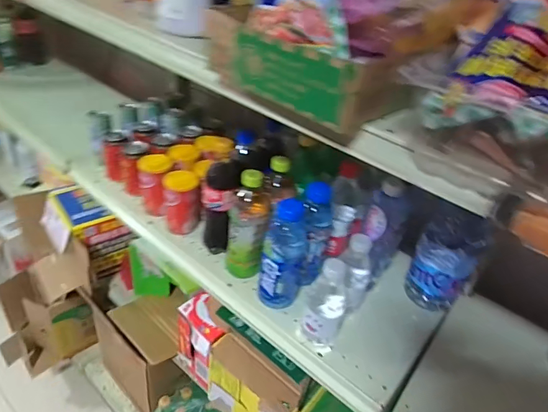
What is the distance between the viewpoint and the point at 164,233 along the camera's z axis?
0.85 meters

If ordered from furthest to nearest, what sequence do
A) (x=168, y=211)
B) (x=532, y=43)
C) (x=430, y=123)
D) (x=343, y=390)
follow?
(x=168, y=211) > (x=343, y=390) > (x=430, y=123) > (x=532, y=43)

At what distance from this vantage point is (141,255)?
1.01 metres

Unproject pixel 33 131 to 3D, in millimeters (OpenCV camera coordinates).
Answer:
(-898, -277, 1497)

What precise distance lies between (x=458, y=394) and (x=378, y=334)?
15.5 centimetres

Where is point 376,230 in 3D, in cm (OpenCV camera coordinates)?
(17.3, 4.1, 67.6)

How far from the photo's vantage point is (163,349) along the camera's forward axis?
42.40 inches

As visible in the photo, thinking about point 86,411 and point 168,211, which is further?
point 86,411

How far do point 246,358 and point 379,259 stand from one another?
32.4 cm

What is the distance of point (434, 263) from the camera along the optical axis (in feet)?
2.27

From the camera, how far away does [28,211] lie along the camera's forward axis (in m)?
1.15

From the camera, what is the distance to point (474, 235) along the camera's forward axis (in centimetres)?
69.0

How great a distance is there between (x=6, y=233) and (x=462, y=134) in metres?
1.70

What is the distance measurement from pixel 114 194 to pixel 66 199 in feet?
0.88

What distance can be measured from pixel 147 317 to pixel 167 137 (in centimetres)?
48.8

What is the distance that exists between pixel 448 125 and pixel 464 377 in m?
0.49

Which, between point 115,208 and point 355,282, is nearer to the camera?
point 355,282

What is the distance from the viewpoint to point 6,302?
134.1cm

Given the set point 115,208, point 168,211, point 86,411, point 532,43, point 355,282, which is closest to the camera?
point 532,43

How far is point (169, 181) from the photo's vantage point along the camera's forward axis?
759 millimetres

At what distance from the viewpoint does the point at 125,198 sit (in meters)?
0.92

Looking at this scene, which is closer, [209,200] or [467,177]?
[467,177]

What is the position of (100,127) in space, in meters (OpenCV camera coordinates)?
(-0.416, -0.187, 0.963)
